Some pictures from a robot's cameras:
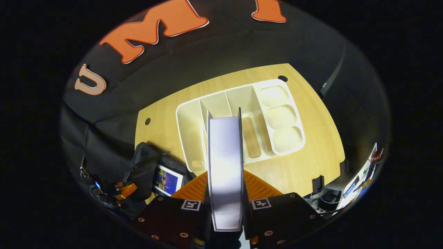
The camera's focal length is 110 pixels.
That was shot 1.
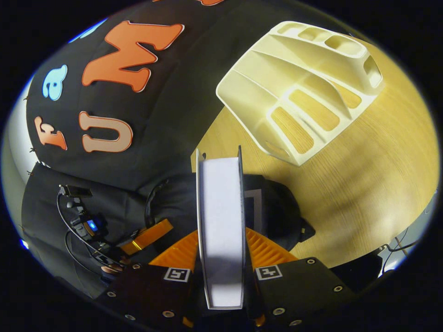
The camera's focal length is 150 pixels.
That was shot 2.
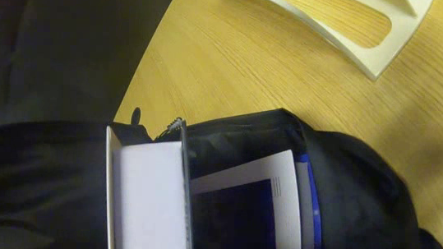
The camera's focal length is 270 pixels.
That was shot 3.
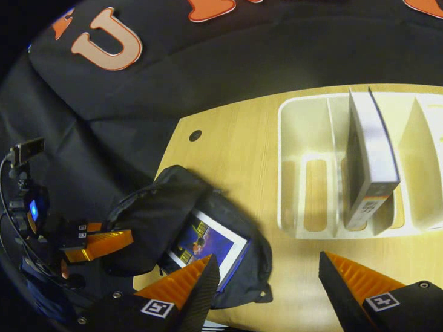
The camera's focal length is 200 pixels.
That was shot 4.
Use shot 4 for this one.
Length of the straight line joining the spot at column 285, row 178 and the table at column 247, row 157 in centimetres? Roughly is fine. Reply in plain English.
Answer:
The estimated distance from the table at column 247, row 157 to the spot at column 285, row 178 is 23 cm.
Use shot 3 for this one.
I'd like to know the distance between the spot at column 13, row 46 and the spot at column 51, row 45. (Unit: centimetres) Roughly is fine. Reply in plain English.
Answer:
The segment joining the spot at column 13, row 46 and the spot at column 51, row 45 has a length of 9 cm.
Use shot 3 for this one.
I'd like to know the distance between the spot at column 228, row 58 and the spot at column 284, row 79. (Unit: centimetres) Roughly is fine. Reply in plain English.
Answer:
Going straight from the spot at column 228, row 58 to the spot at column 284, row 79 covers 11 cm.
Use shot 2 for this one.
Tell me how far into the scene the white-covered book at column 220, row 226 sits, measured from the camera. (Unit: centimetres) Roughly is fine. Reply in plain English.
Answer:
In camera coordinates, the white-covered book at column 220, row 226 has a depth of 11 cm.
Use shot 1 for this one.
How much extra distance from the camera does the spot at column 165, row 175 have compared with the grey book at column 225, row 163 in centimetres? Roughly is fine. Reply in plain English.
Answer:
How much farther the spot at column 165, row 175 is than the grey book at column 225, row 163 from the camera: 30 cm.
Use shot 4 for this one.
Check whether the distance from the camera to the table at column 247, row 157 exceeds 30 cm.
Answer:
Yes.
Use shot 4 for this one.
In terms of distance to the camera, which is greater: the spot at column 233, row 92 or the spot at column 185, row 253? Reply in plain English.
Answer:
For the spot at column 233, row 92 versus the spot at column 185, row 253, the deeper object is the spot at column 233, row 92.
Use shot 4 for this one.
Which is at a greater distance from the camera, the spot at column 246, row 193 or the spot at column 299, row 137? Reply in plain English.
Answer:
When the spot at column 246, row 193 and the spot at column 299, row 137 are compared by camera distance, the farther is the spot at column 246, row 193.
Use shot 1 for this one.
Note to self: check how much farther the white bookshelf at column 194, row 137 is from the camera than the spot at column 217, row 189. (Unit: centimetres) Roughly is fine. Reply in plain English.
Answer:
The distance from the camera to the white bookshelf at column 194, row 137 exceeds that to the spot at column 217, row 189 by 32 cm.
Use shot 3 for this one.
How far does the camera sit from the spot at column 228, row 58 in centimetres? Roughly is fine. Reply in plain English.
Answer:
From the lens, the spot at column 228, row 58 is about 36 cm away.
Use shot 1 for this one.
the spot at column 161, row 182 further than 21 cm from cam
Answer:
Yes.
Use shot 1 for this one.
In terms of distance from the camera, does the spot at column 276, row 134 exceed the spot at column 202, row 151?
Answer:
No.
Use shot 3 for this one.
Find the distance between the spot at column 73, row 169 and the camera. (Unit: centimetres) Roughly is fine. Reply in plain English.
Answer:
The spot at column 73, row 169 appears at a camera distance of 15 cm.
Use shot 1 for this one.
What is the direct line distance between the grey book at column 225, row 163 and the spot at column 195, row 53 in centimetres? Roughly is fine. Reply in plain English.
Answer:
The real-world distance between the grey book at column 225, row 163 and the spot at column 195, row 53 is approximately 46 cm.
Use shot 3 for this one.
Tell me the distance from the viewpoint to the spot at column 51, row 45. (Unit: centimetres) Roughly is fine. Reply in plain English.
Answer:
In camera coordinates, the spot at column 51, row 45 has a depth of 47 cm.
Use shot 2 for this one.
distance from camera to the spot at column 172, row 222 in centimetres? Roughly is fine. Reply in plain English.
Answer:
The scene depth at the spot at column 172, row 222 is 25 cm.
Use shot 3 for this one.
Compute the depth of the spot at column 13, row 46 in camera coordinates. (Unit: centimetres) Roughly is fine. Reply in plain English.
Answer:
The spot at column 13, row 46 sits 42 cm from the camera.
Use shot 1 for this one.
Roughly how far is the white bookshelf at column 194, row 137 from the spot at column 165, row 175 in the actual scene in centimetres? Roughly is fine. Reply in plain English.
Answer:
Measured point to point, the white bookshelf at column 194, row 137 and the spot at column 165, row 175 are 25 cm apart.
